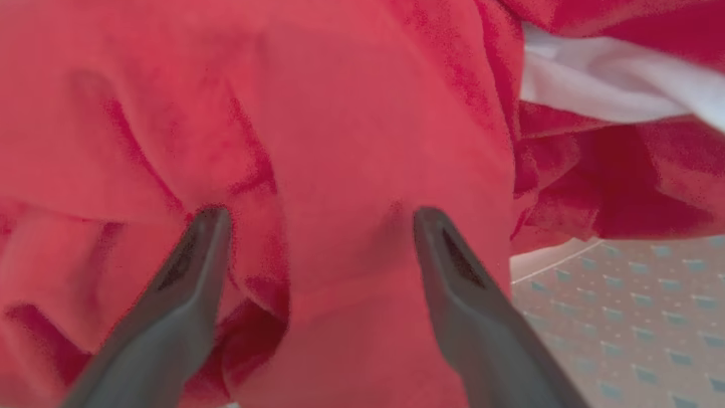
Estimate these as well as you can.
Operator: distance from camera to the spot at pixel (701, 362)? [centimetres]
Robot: 15.2 cm
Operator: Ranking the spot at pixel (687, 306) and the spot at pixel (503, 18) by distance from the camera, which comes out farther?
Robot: the spot at pixel (687, 306)
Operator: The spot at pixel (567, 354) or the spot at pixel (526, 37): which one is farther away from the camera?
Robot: the spot at pixel (567, 354)
